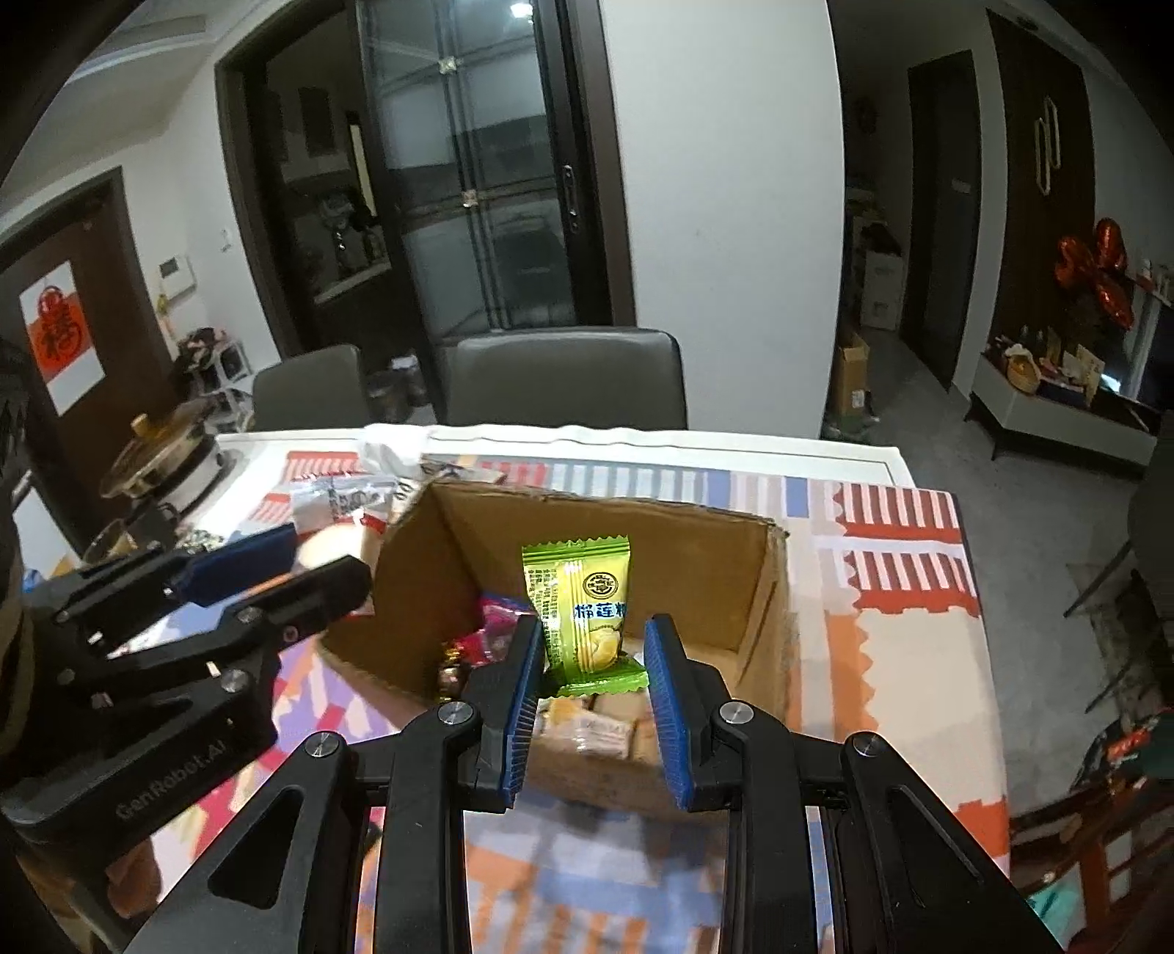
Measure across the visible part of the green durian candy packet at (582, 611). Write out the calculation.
Real span ≈ 4.4 cm
Endpoints: (574, 540), (592, 693)
Apparent span = √((592 − 574)² + (693 − 540)²) = 154 px
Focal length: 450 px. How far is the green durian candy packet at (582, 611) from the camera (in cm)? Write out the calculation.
Distance = focal length × real span / apparent span = 450 × 4.4 / 154 = 12.9 cm
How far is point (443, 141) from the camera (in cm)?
103.2
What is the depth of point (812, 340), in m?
1.151
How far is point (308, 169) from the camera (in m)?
1.606
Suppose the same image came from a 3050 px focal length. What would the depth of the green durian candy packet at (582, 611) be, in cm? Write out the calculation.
Distance = focal length × real span / apparent span = 3050 × 4.4 / 154 = 87.1 cm
